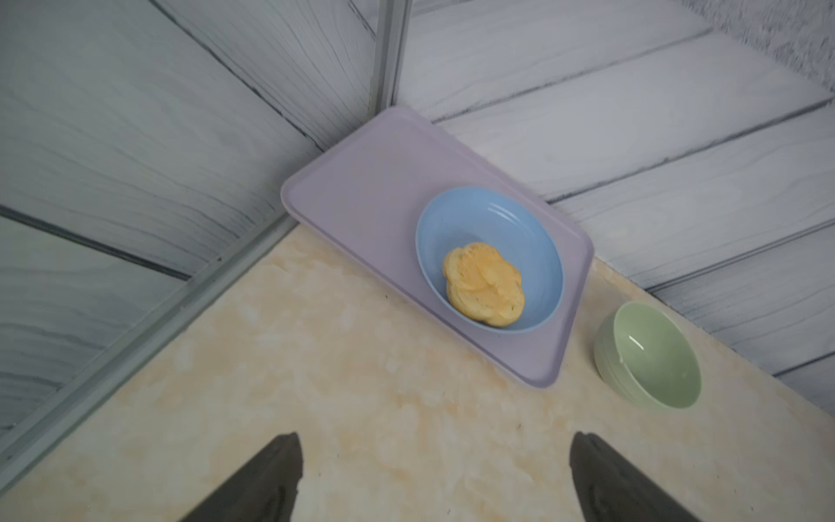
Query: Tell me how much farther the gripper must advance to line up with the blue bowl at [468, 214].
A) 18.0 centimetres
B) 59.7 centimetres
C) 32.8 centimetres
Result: C) 32.8 centimetres
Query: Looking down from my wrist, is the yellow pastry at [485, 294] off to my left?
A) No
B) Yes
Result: A) No
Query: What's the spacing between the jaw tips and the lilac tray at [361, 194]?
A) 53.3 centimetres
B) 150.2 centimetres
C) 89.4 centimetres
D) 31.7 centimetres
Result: D) 31.7 centimetres
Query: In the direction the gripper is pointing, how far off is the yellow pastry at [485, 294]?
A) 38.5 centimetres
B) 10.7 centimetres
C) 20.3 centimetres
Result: C) 20.3 centimetres
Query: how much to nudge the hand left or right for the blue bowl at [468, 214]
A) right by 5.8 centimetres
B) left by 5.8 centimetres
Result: A) right by 5.8 centimetres
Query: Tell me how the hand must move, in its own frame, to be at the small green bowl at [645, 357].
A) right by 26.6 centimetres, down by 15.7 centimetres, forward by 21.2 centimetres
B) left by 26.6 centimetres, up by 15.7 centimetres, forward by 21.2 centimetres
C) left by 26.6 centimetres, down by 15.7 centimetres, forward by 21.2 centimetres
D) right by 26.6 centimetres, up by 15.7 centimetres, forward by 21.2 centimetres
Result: A) right by 26.6 centimetres, down by 15.7 centimetres, forward by 21.2 centimetres
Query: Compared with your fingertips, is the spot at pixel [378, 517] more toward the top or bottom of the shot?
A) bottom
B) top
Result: A) bottom
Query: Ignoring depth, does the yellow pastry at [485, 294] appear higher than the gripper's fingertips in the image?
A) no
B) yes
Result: B) yes
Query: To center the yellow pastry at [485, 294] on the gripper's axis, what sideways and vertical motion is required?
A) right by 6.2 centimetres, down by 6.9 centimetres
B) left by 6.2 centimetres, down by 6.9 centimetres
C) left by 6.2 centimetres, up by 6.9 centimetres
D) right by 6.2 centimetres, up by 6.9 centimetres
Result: A) right by 6.2 centimetres, down by 6.9 centimetres
